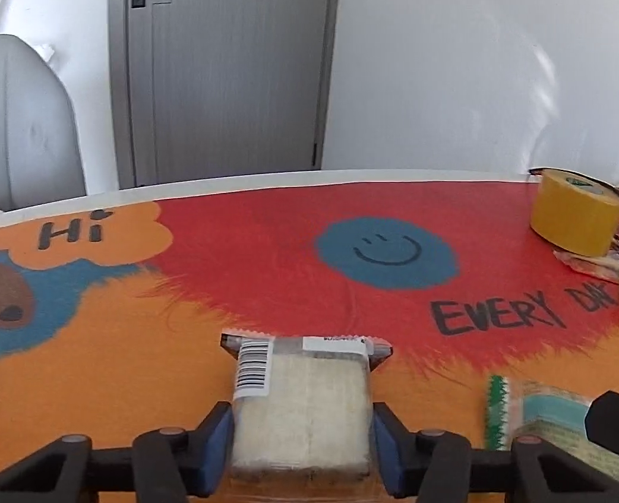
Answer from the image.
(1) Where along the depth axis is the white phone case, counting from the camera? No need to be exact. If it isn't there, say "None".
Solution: None
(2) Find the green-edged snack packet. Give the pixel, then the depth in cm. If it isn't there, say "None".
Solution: (x=541, y=421), 15 centimetres
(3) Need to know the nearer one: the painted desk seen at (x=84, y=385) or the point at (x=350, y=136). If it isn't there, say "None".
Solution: It's the painted desk seen at (x=84, y=385).
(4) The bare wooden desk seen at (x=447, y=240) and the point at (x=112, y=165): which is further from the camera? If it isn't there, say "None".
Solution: None
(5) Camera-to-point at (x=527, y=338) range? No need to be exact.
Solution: Roughly 22 centimetres.
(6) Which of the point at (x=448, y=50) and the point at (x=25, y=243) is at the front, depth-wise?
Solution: The point at (x=25, y=243) is closer to the camera.
